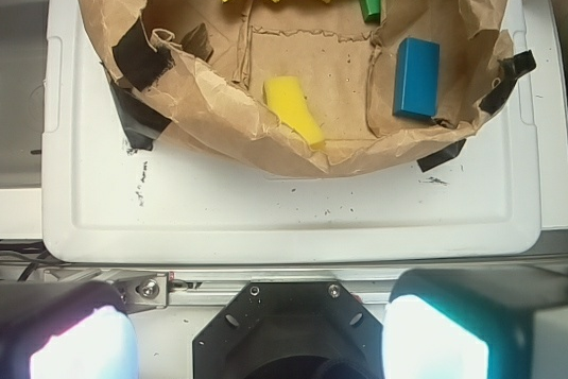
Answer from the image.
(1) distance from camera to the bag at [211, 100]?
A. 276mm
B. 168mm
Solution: B.
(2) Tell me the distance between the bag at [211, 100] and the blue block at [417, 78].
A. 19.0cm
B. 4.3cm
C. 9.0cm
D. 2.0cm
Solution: A.
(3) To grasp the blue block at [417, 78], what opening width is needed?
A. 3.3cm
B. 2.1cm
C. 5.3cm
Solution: A.
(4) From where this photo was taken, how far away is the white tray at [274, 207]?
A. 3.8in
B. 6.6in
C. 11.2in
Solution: C.
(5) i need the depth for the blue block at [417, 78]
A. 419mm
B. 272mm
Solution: B.
